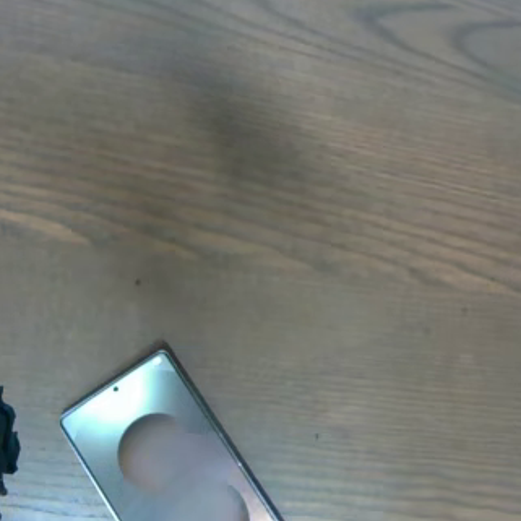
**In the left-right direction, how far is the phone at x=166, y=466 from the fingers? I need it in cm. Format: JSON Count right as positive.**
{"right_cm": -7.3}

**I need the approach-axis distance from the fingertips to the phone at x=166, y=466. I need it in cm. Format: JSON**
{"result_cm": 16.0}

